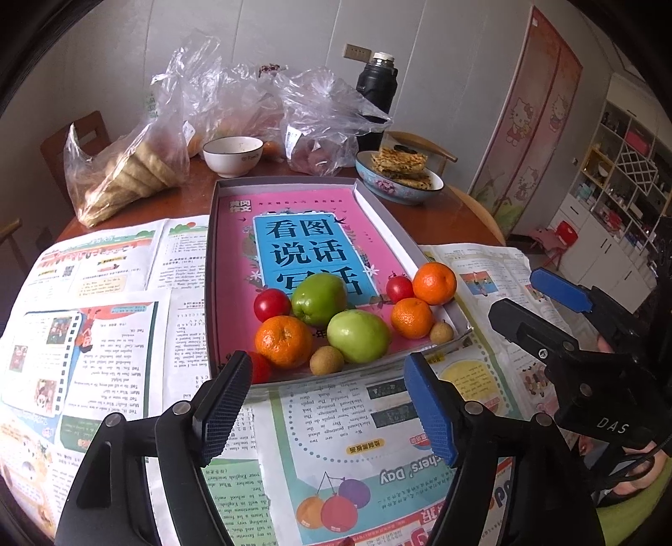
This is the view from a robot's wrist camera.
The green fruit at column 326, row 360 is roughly 1.0 inches across.
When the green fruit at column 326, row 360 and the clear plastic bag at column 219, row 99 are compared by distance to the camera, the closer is the green fruit.
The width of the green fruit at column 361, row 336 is 1.9 inches.
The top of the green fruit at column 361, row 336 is 1.9 inches above the table.
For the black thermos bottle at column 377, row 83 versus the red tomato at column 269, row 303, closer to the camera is the red tomato.
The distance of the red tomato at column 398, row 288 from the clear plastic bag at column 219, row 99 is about 17.6 inches.
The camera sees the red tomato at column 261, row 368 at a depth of 6.5 inches.
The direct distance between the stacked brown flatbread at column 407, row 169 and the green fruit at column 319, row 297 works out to 13.3 inches.
